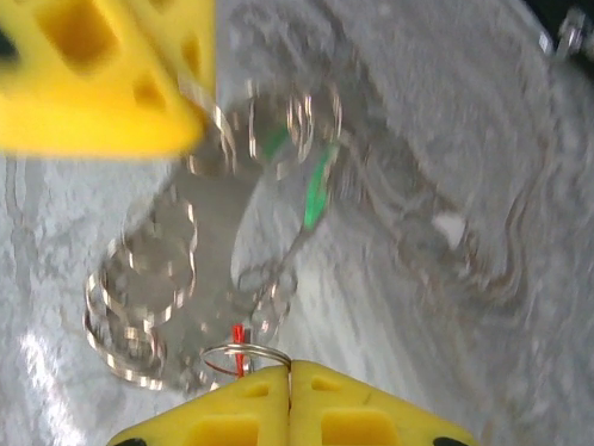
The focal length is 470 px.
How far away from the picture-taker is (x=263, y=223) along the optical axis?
27.9 centimetres

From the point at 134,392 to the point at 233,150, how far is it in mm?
153

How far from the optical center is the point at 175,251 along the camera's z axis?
0.271m

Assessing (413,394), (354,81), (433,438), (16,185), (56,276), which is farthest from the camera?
(354,81)

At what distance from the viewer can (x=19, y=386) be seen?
239mm

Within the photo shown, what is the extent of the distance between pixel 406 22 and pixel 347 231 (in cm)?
17.7

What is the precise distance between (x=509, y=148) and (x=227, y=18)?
22.1cm

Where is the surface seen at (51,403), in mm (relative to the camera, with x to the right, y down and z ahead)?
(-126, 93, 237)

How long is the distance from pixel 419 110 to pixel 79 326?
24.9 cm

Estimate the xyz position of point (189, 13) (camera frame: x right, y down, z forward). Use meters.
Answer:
(-0.020, -0.038, 0.083)

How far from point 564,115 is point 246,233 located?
8.95 inches

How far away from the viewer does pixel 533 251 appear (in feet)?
0.903

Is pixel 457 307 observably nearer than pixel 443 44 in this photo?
Yes

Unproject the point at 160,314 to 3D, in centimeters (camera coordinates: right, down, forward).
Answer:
(-7.5, 5.0, 25.6)

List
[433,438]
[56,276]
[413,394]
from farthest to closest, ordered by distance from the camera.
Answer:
[56,276] → [413,394] → [433,438]

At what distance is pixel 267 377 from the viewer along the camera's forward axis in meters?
0.084

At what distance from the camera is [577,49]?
0.988ft

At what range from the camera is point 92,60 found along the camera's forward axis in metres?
0.079

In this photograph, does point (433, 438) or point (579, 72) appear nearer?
point (433, 438)

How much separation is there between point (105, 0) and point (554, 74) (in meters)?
0.339

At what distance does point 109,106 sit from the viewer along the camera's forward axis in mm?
73

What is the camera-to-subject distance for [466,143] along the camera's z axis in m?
0.304

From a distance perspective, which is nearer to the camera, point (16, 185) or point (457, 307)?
point (457, 307)
